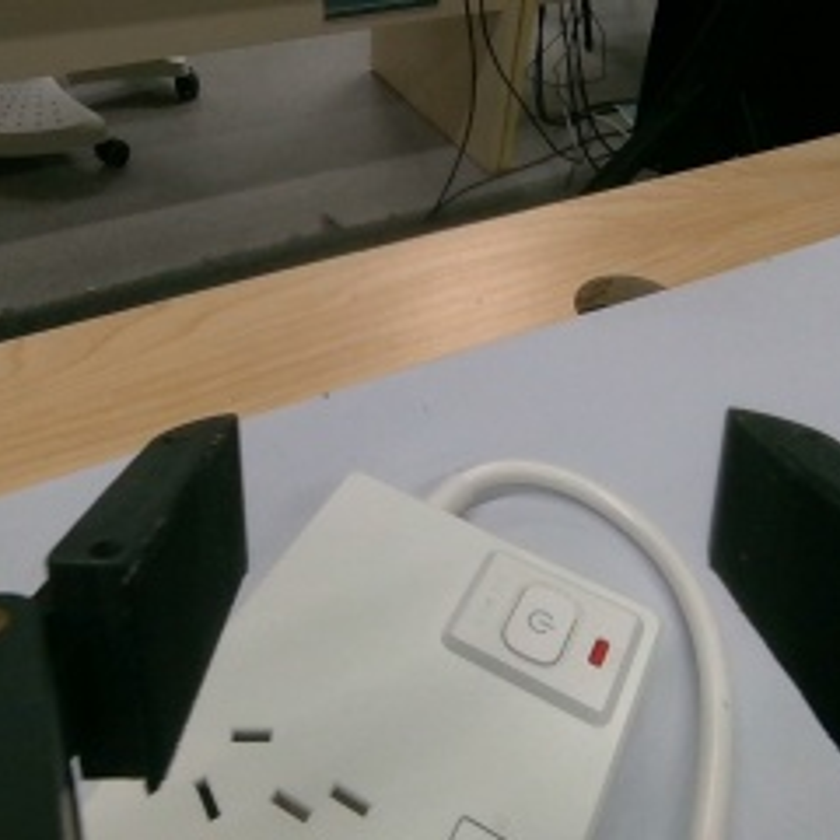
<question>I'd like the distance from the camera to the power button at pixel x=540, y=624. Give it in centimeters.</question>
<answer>Roughly 16.7 cm</answer>
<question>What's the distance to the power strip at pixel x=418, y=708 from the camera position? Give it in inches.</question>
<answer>Roughly 6.1 in</answer>
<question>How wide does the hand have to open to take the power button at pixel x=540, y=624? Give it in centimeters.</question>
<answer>Roughly 1.2 cm</answer>
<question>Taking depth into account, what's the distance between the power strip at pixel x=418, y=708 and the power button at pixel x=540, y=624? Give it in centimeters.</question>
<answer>Roughly 3.3 cm</answer>
